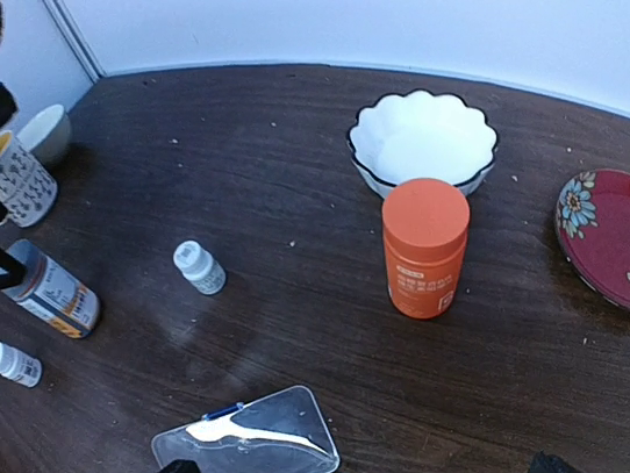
Query: Suppose the image is cut down the middle and the two halves trade places. Would the orange bottle at (x=424, y=212) then sit in the right-hand half?
Result: No.
Query: From the camera's angle, does the patterned mug head right if it's pushed away from the orange bottle at (x=424, y=212)?
Result: No.
Query: If the only one of the orange bottle at (x=424, y=212) and the patterned mug left unmoved is the one nearest the lens, is the patterned mug left unmoved?
Result: No.
